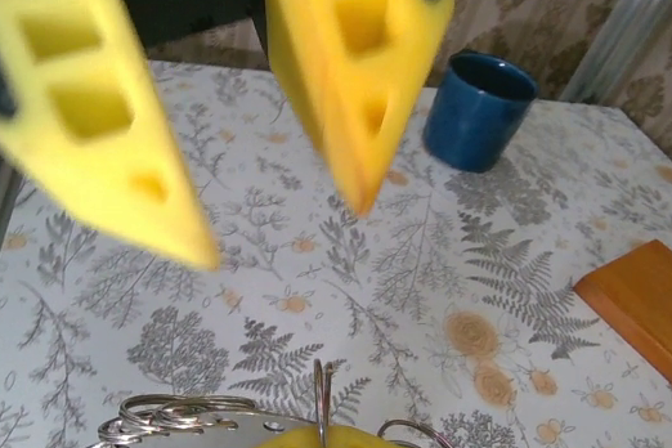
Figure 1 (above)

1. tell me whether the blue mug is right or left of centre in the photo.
right
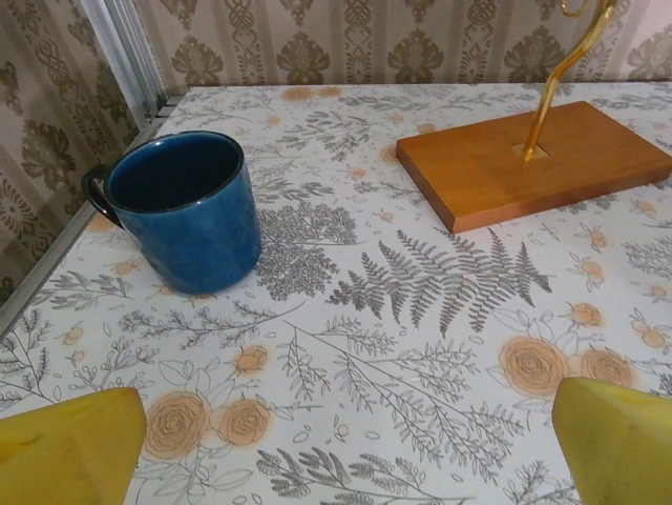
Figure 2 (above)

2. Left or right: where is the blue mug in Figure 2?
left
